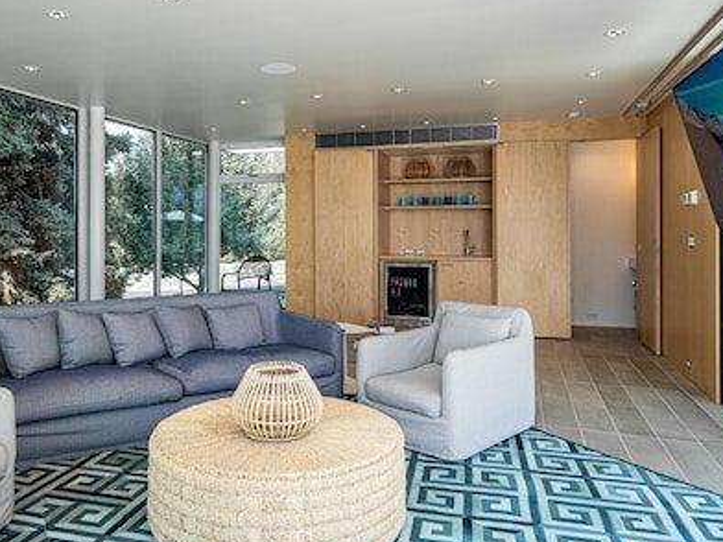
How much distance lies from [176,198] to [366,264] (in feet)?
8.95

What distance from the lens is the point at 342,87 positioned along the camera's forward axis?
5.18 meters

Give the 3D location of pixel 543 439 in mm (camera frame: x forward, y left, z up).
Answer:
(3757, -1106, -1016)

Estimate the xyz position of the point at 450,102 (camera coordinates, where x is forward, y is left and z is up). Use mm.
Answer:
(5804, -879, 1664)

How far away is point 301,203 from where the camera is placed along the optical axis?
25.8 feet

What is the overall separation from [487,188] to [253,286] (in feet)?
11.9

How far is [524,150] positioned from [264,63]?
3650mm

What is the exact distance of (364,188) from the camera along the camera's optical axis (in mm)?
7518

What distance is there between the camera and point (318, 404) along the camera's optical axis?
2.63 m

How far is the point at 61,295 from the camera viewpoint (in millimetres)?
6084

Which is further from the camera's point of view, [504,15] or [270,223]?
[270,223]

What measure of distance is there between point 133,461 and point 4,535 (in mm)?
824

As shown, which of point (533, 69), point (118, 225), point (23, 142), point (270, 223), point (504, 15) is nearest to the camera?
point (504, 15)

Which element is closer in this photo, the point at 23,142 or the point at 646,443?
the point at 646,443

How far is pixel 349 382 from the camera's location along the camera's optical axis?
5.04 meters

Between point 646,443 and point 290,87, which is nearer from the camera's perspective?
point 646,443

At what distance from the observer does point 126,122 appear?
22.6ft

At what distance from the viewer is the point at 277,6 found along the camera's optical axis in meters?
3.25

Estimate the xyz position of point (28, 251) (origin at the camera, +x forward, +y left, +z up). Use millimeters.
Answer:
(5575, 3056, 189)

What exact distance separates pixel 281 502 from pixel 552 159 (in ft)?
18.6

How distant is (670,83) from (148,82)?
436cm

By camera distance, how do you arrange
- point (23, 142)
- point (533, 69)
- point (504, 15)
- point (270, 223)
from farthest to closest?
point (270, 223), point (23, 142), point (533, 69), point (504, 15)

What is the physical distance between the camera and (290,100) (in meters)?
5.74
